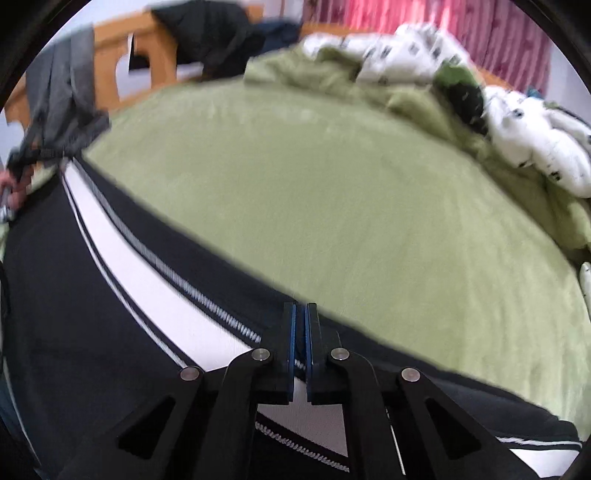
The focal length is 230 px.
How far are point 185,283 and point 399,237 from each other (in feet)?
0.59

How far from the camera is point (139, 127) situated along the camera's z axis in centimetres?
36.3

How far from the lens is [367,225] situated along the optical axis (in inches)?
7.96

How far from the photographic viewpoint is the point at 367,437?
0.04 meters

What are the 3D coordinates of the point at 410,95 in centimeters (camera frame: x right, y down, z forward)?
(25.2, -35.7, 38.3)

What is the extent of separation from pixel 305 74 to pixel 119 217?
0.58 metres

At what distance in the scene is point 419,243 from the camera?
0.19 meters

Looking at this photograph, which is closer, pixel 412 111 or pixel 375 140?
pixel 375 140

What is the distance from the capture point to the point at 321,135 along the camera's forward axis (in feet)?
1.05

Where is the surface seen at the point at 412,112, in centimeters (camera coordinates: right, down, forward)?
(25.6, -31.8, 40.2)

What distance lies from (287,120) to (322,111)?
99 mm

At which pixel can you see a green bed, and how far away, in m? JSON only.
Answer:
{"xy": [351, 207], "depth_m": 0.215}

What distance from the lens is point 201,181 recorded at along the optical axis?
8.95 inches

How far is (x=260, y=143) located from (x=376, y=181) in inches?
6.49

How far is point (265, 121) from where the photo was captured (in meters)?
0.35

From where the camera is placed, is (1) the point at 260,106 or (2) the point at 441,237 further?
(1) the point at 260,106

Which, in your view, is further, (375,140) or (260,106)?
(260,106)

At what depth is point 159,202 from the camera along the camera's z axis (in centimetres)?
20.1
